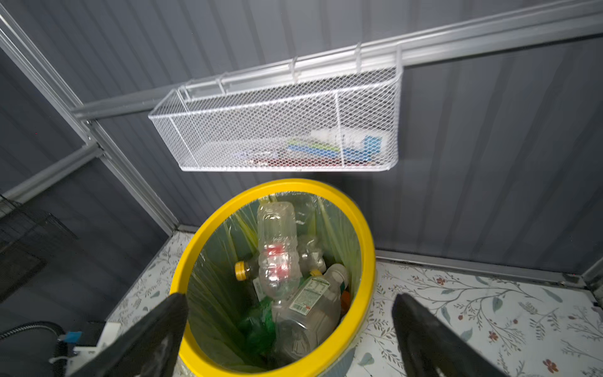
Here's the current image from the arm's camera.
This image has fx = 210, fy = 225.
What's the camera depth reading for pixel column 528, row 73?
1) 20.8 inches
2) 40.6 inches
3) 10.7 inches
3
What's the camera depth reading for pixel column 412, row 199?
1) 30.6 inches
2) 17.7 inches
2
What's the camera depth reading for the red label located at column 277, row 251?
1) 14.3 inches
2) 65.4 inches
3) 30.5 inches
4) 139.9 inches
1
